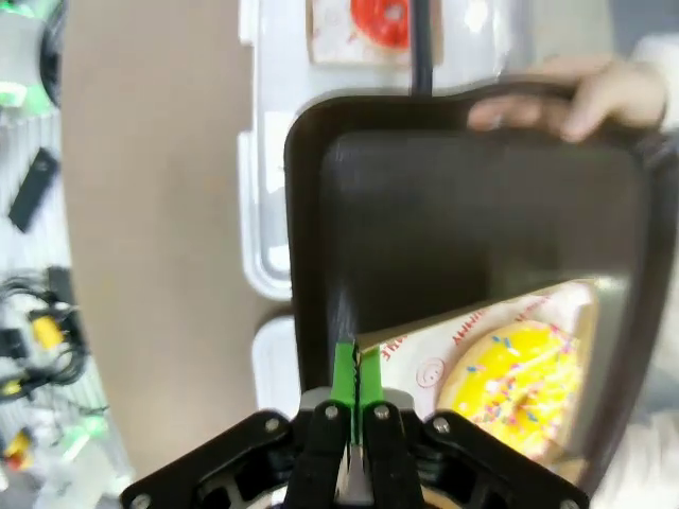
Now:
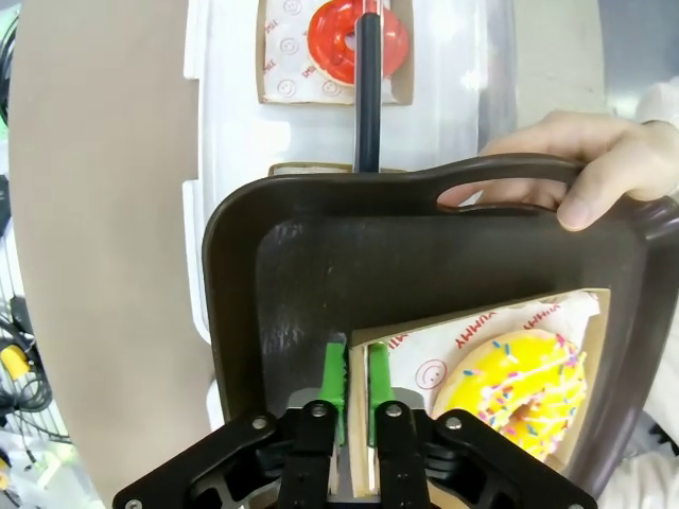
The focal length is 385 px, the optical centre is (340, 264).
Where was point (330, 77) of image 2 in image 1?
[371, 43]
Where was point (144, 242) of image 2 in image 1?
[197, 193]
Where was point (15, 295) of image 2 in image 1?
[51, 265]
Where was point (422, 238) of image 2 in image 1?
[470, 145]
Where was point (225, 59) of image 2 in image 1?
[276, 28]
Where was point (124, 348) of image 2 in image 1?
[171, 299]
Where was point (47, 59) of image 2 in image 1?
[101, 29]
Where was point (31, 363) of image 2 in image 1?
[65, 332]
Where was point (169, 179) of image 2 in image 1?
[223, 134]
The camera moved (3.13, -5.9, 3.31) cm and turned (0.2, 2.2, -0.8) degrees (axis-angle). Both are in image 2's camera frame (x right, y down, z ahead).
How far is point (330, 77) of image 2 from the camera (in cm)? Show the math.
Same point in image 1: (371, 43)
Lens distortion: too large to triangulate
Depth by eye: about 33.4 cm
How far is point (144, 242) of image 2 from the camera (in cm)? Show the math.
Same point in image 1: (197, 193)
Lens distortion: too large to triangulate
Depth by eye: about 37.5 cm
